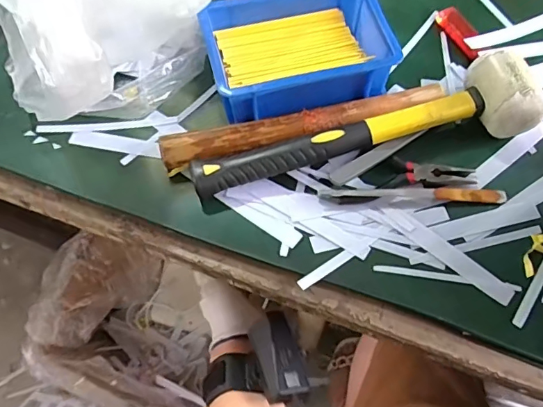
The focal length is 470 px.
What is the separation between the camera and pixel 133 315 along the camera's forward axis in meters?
1.021

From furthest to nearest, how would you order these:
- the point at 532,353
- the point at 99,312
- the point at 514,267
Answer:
the point at 99,312
the point at 514,267
the point at 532,353

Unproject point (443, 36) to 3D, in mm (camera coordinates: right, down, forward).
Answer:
(167, -160, 440)

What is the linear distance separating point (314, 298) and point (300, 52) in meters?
0.207

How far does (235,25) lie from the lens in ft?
1.324

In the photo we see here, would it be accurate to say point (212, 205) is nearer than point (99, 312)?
Yes

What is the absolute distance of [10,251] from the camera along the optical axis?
1.227m

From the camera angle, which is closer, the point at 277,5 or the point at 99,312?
the point at 277,5

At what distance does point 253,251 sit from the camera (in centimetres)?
34.5

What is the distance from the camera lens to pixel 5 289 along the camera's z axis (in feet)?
3.878

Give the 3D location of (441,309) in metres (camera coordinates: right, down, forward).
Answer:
(0.120, 0.074, 0.318)

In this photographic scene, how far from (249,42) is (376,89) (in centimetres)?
11.4

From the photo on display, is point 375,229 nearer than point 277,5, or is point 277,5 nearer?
point 375,229

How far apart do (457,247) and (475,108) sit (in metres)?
0.114

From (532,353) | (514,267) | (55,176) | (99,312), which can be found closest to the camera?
(532,353)

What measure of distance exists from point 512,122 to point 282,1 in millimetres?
215

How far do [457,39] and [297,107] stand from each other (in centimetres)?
17.8

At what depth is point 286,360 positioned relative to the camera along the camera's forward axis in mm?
367

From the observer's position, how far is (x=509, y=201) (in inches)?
14.08

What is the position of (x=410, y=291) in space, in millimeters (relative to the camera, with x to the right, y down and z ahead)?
(100, 63, 325)

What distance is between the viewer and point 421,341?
12.59 inches

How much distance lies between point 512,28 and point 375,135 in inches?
8.03

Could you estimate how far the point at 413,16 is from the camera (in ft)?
1.472
